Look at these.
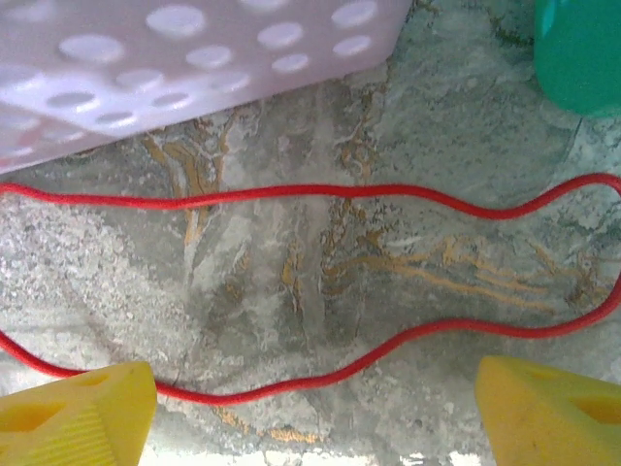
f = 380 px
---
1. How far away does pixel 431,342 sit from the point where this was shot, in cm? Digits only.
11.1
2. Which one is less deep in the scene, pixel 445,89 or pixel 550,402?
pixel 550,402
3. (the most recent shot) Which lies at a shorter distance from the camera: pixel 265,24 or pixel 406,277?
pixel 265,24
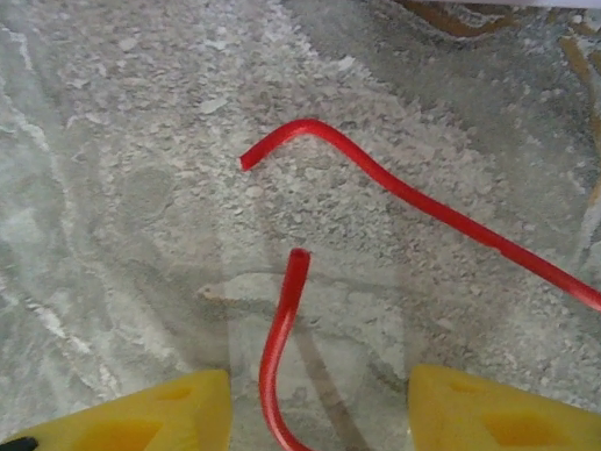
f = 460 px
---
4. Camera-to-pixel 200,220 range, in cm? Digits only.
9.7
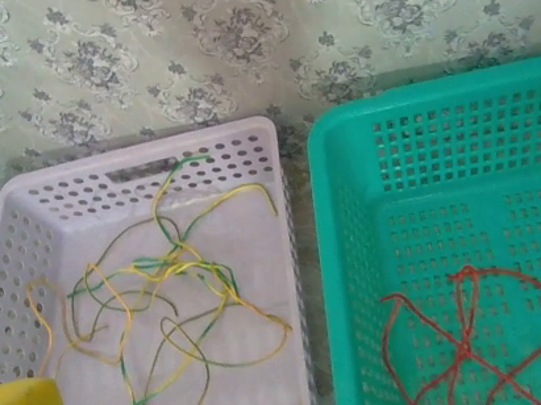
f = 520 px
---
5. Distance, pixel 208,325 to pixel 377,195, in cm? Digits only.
18.2
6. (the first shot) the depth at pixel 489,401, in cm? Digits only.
8.9
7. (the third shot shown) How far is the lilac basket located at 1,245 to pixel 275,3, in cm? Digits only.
30.4
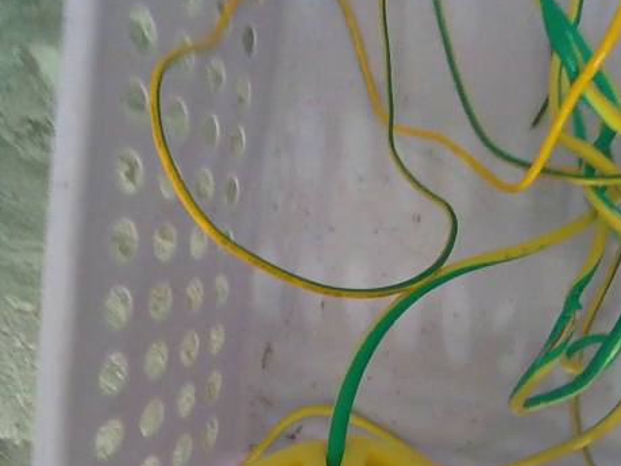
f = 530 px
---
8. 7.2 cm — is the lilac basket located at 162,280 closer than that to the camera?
nope
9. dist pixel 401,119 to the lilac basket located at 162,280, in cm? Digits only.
8.4
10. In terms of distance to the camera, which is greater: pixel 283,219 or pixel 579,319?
pixel 283,219
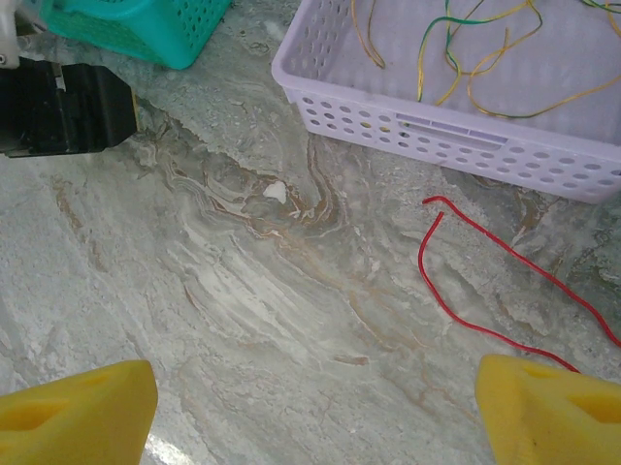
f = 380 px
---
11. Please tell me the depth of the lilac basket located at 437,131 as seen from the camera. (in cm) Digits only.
26.0
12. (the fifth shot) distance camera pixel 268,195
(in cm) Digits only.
32.3
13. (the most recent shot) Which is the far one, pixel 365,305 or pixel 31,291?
pixel 31,291
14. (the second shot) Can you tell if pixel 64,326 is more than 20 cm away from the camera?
nope
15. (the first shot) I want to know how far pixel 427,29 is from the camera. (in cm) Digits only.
10.8
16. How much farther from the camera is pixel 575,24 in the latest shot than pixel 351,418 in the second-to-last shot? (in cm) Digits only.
15.9
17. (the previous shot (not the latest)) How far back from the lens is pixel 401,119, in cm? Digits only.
16.1
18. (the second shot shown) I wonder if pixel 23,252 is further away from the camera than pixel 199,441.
yep
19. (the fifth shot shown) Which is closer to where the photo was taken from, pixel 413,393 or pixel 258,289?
pixel 413,393
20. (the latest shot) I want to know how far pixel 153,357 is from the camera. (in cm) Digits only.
29.4
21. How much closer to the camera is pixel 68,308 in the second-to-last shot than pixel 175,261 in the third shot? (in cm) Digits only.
37.7
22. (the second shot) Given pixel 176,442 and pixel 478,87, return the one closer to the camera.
pixel 176,442
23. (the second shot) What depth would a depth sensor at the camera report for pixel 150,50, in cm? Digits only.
9.7
